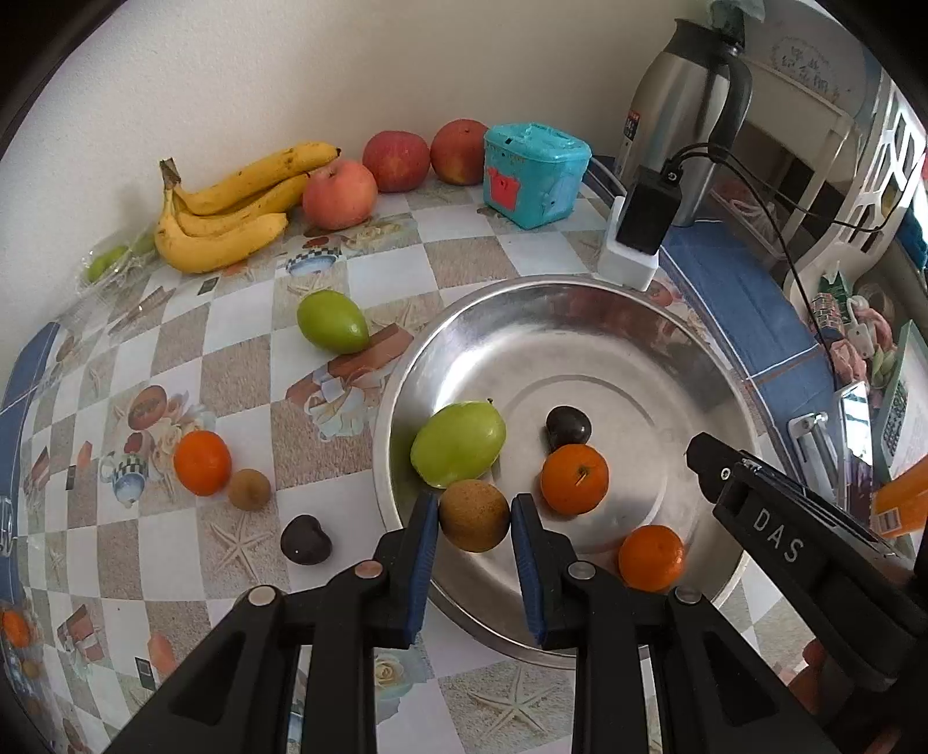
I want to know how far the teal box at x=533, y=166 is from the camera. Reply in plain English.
From where the picture was taken, the teal box at x=533, y=166 is about 24.2 cm away.
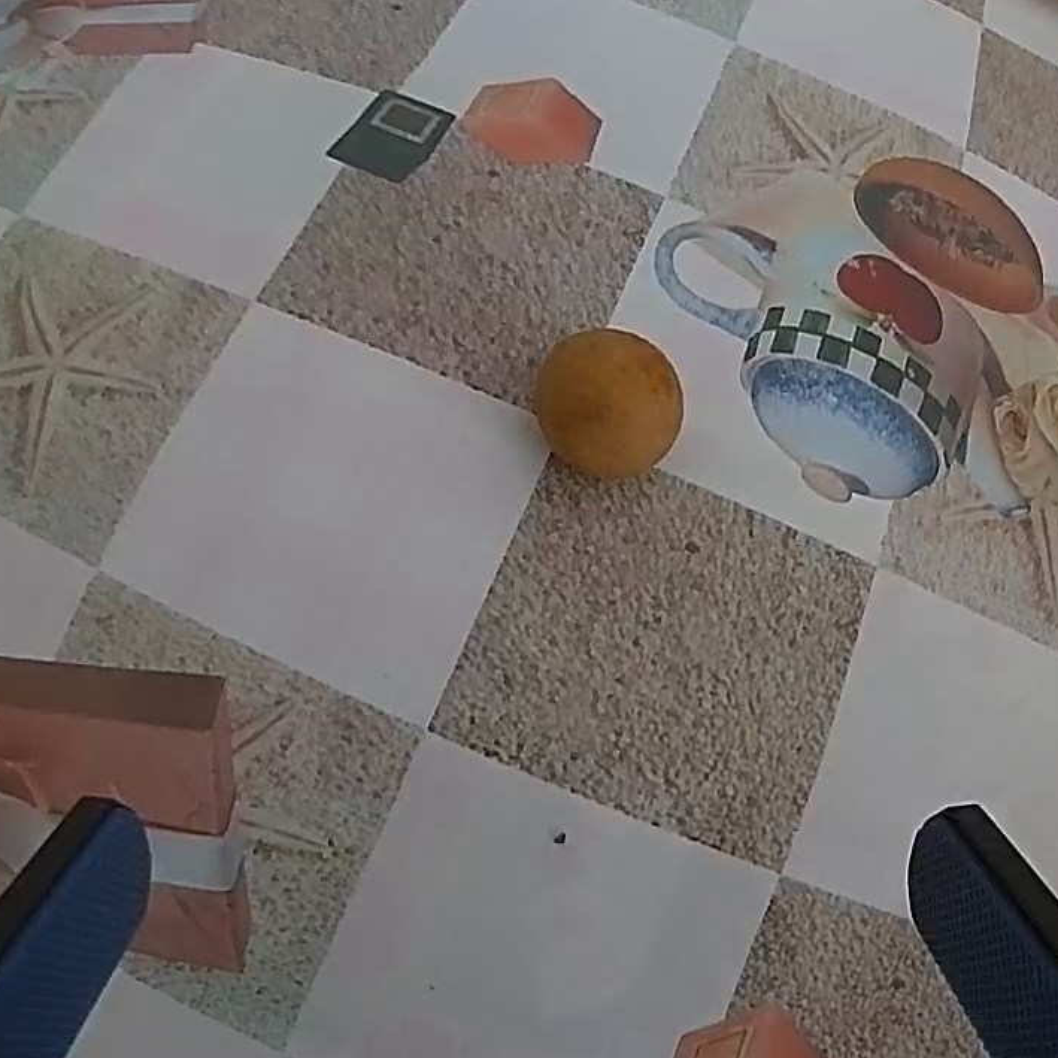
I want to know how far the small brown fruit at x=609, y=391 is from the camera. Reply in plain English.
From where the picture was taken, the small brown fruit at x=609, y=391 is about 15.3 cm away.
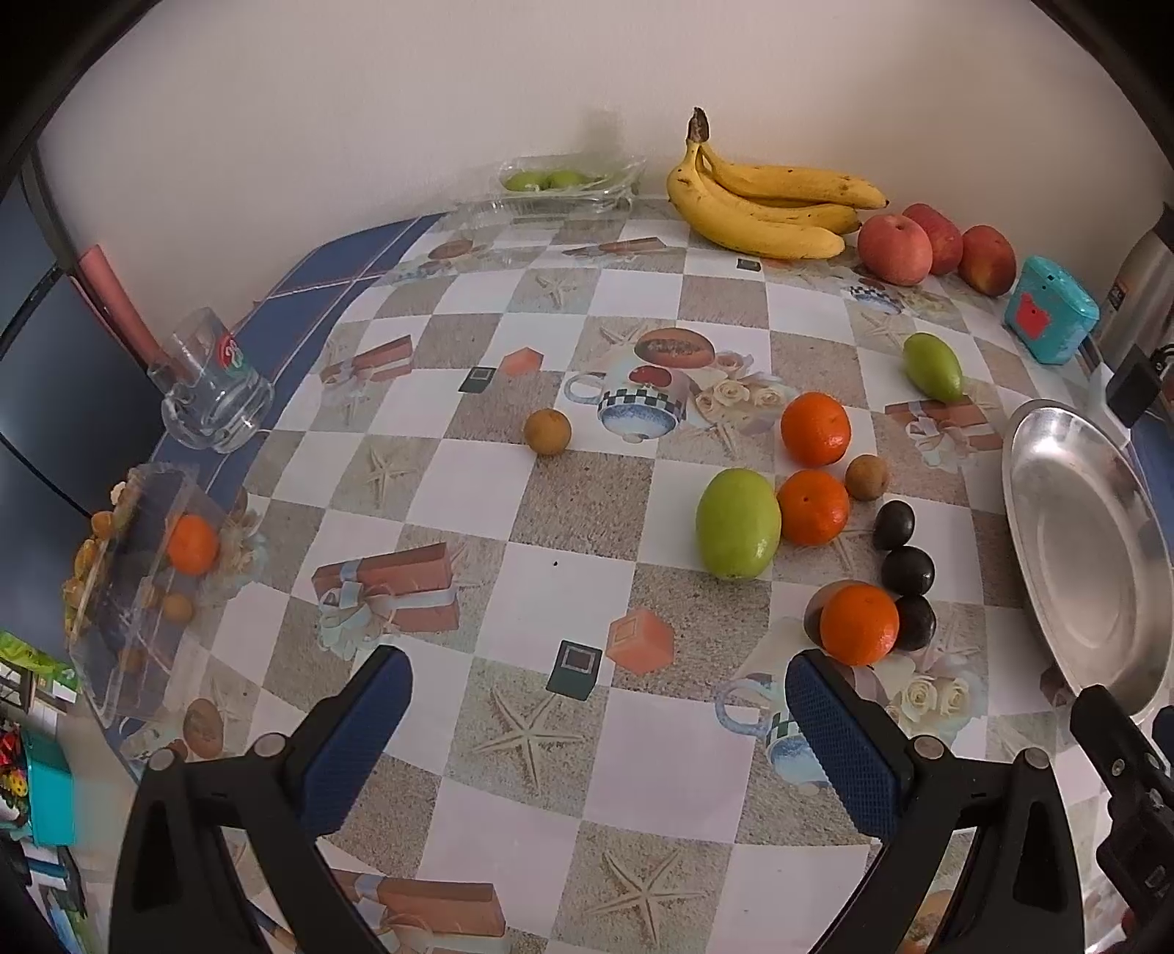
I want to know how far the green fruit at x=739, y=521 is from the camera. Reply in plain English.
From where the picture was taken, the green fruit at x=739, y=521 is about 18.5 cm away.
